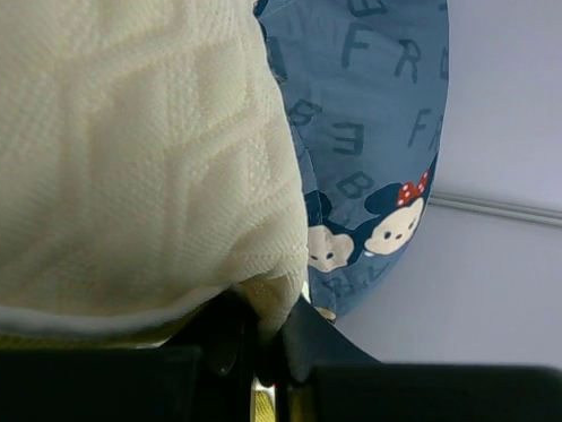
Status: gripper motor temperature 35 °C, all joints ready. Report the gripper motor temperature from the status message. 35 °C
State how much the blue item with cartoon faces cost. Can't tell from the photo.
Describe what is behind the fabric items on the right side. A plain pale wall-like surface.
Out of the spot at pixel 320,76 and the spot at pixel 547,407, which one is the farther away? the spot at pixel 320,76
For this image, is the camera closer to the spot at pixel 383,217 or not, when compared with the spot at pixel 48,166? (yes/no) no
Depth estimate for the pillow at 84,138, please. 76 mm
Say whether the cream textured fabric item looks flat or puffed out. Puffed out.
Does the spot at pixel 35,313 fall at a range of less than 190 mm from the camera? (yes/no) yes
